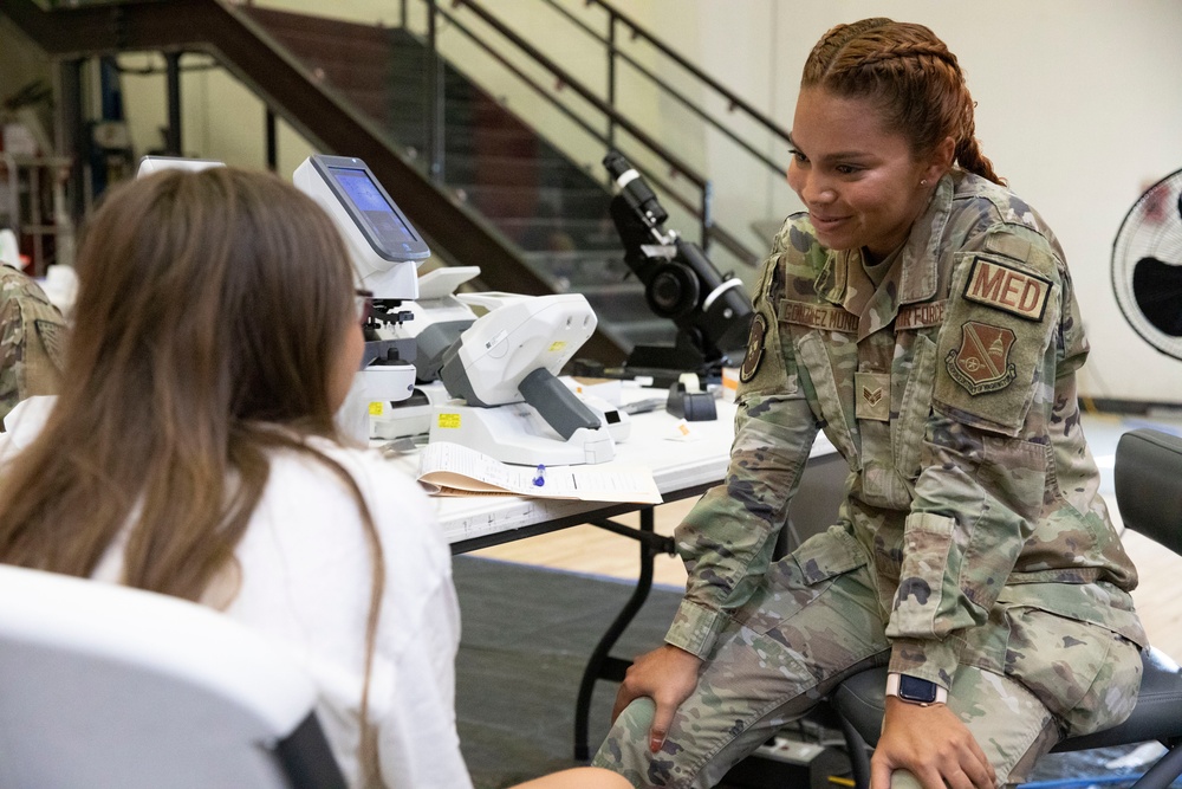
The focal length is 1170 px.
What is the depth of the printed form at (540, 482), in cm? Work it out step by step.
Edge pixels: (419, 467), (654, 479)
Actual size ≈ 30.7 cm
Size in the image = √((654 − 419)² + (479 − 467)²) = 235 px
Distance from the camera = focal length × actual size ÷ size in the image = 1170 × 30.7 ÷ 235 = 152.8 cm
